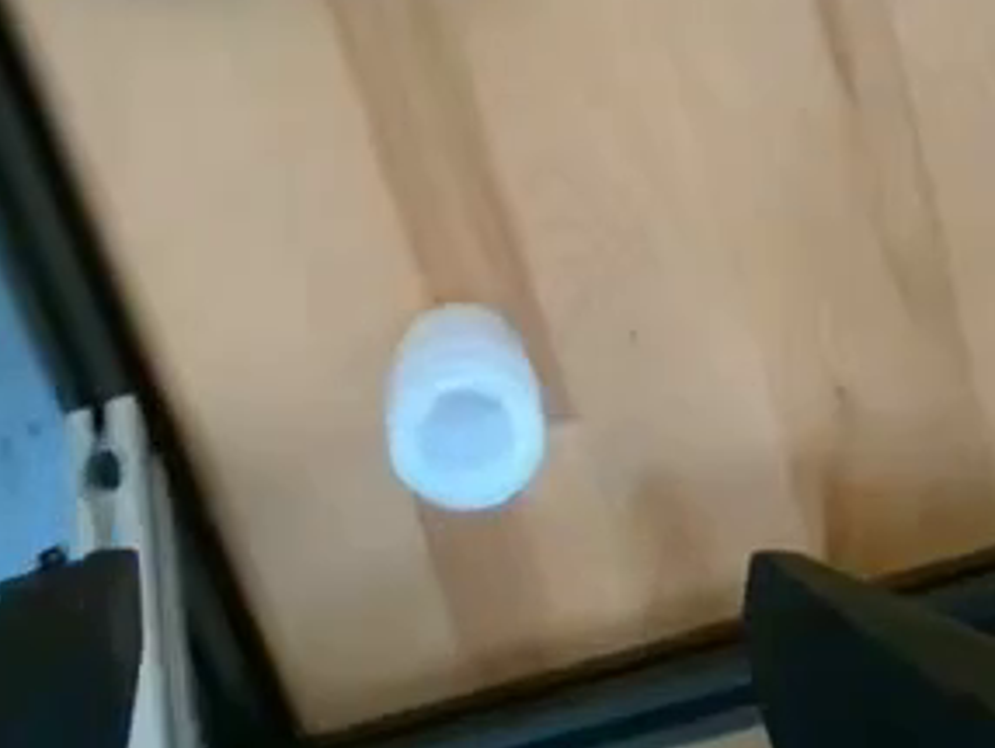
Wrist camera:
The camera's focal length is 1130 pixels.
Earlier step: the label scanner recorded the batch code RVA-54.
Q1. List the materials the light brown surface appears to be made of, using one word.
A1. Wood

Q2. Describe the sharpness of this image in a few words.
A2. Blurry and low in detail.

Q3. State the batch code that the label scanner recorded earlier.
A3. The recorded batch code was RVA-54.

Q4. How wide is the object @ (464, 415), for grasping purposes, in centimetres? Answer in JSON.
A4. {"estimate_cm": 3.2}

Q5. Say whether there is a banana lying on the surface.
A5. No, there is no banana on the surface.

